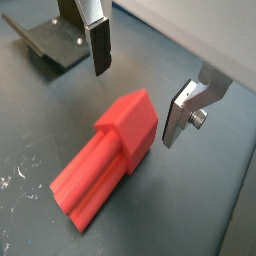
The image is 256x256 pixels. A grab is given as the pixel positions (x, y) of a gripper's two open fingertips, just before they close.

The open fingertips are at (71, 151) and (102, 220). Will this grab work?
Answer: Yes

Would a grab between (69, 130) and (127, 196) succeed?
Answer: Yes

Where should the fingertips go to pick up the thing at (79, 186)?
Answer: [[74, 133], [124, 189]]

